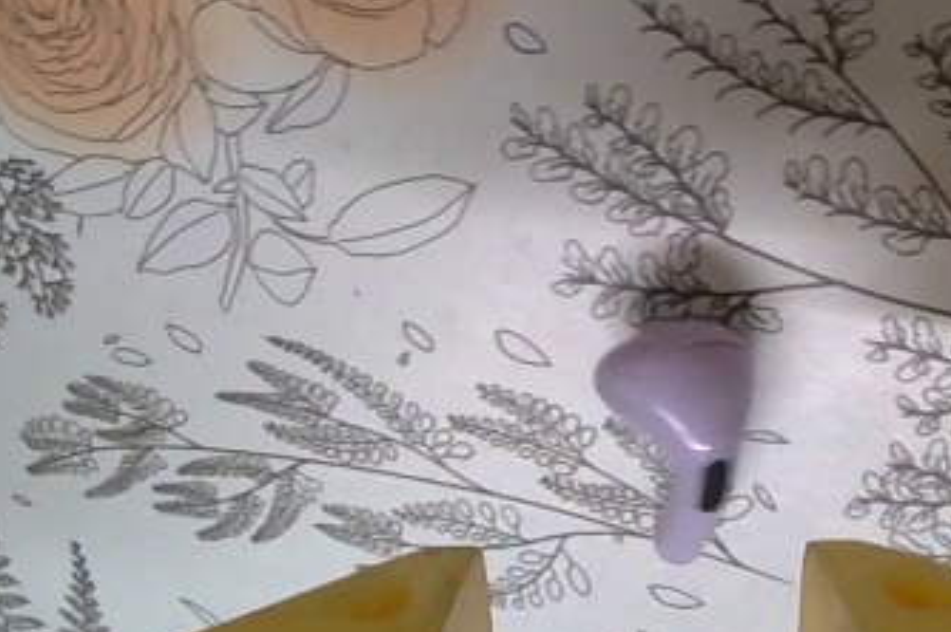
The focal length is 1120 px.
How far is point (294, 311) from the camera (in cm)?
13.7
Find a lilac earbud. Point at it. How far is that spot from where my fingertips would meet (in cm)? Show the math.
Where the fingertips would meet: at (646, 593), depth ≈ 9.3 cm
Lilac earbud: at (676, 382), depth ≈ 11.4 cm
Ahead = object depth - fingertip depth = 11.4 - 9.3 = 2.1 cm
Right of the fingertips ≈ 0.3 cm
Down from the fingertips ≈ -1.4 cm
Distance = sqrt(ahead^2 + right^2 + down^2) = sqrt(2.1^2 + 0.3^2 + (-1.4)^2) = 2.5 cm
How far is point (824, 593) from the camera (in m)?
0.083
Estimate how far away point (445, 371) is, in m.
0.133
